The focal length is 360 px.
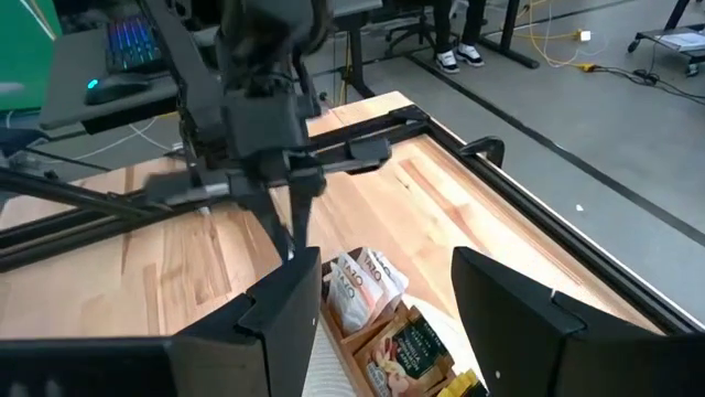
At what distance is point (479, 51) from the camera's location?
10.462 feet

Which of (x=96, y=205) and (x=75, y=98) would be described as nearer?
(x=96, y=205)

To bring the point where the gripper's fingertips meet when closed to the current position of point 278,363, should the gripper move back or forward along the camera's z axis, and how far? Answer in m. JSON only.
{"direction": "back", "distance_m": 0.044}

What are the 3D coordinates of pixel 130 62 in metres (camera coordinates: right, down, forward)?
(-0.508, -0.303, 0.780)

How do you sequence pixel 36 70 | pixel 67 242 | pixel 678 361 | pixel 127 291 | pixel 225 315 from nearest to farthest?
pixel 678 361
pixel 225 315
pixel 127 291
pixel 67 242
pixel 36 70

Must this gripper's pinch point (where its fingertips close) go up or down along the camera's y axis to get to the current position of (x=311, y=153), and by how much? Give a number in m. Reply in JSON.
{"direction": "up", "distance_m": 0.054}

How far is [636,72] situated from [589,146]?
118.1 cm

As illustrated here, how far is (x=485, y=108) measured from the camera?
2.447 m

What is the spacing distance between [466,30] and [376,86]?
1002 mm

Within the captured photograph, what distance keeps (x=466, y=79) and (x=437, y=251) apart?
8.626 ft

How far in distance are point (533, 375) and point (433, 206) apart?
0.478 meters

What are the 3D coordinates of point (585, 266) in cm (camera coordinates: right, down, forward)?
(28.2, 8.4, 44.1)

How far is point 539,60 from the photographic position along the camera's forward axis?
2.970 metres

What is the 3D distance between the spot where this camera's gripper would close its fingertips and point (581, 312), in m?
0.054

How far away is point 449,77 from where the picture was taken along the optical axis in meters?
2.825

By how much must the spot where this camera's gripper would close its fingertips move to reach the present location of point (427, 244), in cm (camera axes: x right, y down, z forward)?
(8.2, 4.3, 37.6)

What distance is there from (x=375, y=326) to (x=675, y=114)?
284.3cm

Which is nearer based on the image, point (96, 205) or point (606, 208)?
point (96, 205)

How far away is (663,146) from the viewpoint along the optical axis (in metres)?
2.021

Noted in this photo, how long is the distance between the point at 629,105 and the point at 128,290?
2942 millimetres

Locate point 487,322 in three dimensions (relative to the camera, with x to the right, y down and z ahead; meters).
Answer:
(0.030, 0.029, 0.082)

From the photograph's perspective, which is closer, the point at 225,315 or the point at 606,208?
the point at 225,315

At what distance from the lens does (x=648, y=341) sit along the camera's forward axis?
43 millimetres

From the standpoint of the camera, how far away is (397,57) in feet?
10.467

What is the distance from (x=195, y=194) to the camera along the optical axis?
0.853ft

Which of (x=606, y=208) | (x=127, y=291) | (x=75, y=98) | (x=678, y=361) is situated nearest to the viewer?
(x=678, y=361)

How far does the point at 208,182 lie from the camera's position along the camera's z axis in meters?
0.262
